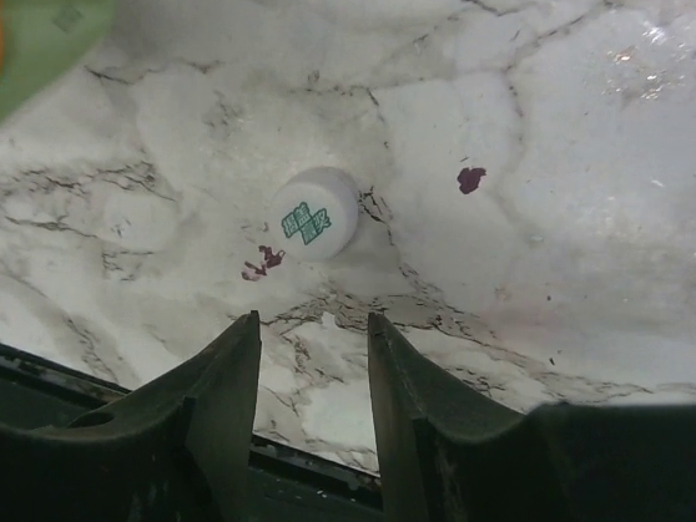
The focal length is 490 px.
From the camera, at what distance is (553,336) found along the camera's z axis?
17.4cm

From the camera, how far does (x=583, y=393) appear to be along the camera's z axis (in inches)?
7.05

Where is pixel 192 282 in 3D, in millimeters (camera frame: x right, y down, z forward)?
(-65, 9, 204)

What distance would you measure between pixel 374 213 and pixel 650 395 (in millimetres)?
116

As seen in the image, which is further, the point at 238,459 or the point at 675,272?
the point at 675,272

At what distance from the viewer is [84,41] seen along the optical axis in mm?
118

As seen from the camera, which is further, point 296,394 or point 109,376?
point 109,376

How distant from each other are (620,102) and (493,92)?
35 millimetres

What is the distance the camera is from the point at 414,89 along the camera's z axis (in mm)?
153

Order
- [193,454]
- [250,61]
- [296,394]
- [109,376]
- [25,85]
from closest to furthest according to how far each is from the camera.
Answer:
[193,454], [25,85], [250,61], [296,394], [109,376]

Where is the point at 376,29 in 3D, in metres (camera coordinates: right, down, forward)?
(0.008, -0.071, 0.149)

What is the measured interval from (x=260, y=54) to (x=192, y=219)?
6.9 cm

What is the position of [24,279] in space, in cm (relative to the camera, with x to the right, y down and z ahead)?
(-15.6, 0.9, 22.8)

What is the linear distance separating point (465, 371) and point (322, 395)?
6.2 cm

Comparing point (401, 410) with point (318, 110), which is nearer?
point (401, 410)

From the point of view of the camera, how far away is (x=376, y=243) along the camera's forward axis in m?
0.177

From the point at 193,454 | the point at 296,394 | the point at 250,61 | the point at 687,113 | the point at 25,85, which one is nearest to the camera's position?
the point at 193,454

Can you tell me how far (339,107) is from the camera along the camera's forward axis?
0.528 feet

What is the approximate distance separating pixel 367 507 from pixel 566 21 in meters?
0.212

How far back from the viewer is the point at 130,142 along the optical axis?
0.185 metres

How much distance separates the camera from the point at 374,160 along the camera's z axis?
0.165 metres

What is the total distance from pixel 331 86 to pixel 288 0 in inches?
1.14

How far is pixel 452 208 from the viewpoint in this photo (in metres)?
0.165
